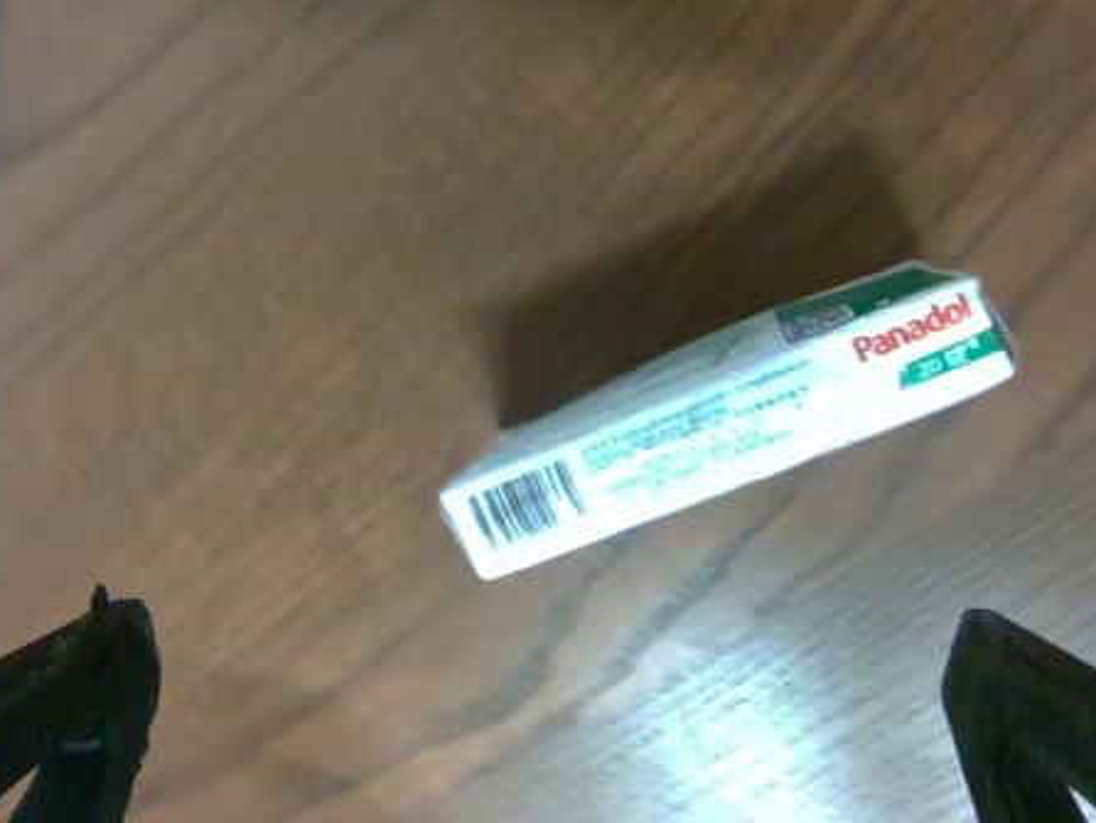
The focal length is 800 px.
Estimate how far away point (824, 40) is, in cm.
19.7
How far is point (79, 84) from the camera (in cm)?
24.6
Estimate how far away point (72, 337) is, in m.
0.26
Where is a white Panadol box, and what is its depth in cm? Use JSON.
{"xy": [888, 347], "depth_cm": 15.4}
